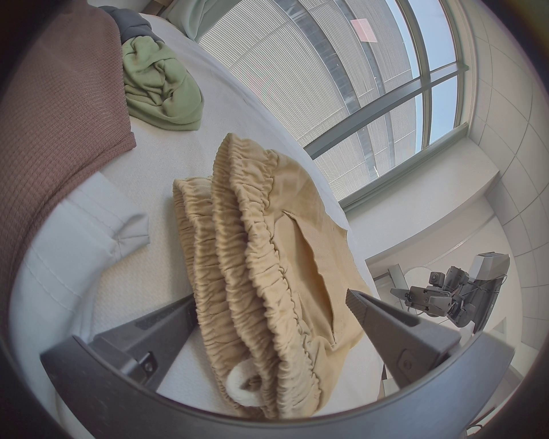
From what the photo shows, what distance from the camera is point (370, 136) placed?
1268 mm

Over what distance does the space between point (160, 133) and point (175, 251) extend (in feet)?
0.328

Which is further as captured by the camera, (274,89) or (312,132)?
(312,132)

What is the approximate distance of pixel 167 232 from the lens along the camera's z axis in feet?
0.236

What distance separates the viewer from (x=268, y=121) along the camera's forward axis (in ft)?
1.646

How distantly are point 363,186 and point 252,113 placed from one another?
2.018 m

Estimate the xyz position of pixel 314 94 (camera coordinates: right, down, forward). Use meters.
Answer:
(0.331, -1.020, 0.959)

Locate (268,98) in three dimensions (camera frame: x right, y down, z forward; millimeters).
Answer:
(-47, -923, 934)

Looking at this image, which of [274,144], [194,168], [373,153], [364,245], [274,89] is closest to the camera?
[194,168]

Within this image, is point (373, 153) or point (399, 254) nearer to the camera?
point (373, 153)

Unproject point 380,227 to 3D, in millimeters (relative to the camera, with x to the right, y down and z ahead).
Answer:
(1402, 99, 1700)

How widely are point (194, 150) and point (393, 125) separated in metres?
1.974

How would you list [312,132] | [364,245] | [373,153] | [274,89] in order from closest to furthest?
[274,89] → [312,132] → [373,153] → [364,245]

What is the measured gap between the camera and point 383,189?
171.3 centimetres

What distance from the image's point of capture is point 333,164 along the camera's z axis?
1542 mm

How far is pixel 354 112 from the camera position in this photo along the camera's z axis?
1125 millimetres

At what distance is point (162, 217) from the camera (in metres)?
0.073

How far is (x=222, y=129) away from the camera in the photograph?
176 millimetres

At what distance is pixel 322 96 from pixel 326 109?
128mm

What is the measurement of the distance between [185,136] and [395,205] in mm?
2256

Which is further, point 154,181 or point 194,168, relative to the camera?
point 194,168

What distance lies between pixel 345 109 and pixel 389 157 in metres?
0.953

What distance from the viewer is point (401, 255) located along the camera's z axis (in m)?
1.809
